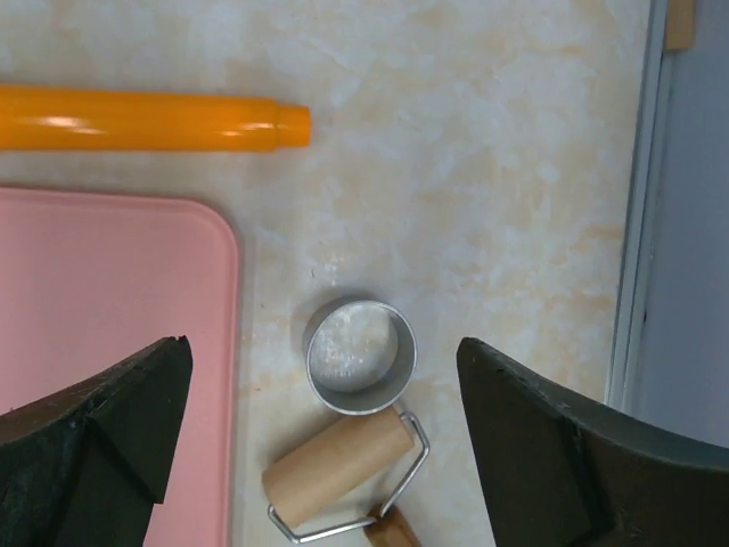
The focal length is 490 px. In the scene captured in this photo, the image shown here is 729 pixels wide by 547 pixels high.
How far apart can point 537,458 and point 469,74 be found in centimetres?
29.9

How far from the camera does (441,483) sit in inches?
14.16

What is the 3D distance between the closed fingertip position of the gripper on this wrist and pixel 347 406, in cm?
17.5

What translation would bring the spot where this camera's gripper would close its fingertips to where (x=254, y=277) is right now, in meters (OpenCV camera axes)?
(-0.058, -0.019, 0.166)

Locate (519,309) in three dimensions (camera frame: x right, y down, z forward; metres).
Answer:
(0.111, 0.026, 0.361)

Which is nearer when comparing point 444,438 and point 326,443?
point 326,443

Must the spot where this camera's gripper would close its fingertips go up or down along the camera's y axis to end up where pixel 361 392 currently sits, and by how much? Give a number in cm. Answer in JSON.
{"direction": "down", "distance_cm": 5.9}

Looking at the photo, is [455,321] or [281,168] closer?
[281,168]

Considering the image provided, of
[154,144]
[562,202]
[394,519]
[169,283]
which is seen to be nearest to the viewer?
[154,144]

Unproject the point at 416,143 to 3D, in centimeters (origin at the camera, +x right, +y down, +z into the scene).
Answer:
(3.4, -8.7, 33.2)

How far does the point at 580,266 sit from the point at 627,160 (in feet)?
0.278

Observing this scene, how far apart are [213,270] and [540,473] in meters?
0.253

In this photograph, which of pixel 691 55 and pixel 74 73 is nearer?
pixel 74 73

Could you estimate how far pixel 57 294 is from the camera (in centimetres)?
28.6

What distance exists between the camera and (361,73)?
320 millimetres

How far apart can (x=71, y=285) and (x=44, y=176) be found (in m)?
0.067

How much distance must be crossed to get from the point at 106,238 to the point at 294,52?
0.164 meters

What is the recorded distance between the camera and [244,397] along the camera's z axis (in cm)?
32.0

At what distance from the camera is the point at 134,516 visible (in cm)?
10.3

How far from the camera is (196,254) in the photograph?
0.303m

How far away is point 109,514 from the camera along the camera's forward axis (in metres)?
0.091

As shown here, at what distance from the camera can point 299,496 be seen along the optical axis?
0.296m

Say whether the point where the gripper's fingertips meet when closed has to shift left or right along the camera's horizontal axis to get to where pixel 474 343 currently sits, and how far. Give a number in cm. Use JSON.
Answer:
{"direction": "right", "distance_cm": 4.3}

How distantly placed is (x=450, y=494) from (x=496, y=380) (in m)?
0.285

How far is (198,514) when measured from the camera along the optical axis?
12.48 inches

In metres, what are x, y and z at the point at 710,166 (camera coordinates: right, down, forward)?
(0.251, -0.078, 0.373)

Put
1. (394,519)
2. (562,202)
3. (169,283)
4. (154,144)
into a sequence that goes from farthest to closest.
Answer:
(562,202) → (394,519) → (169,283) → (154,144)
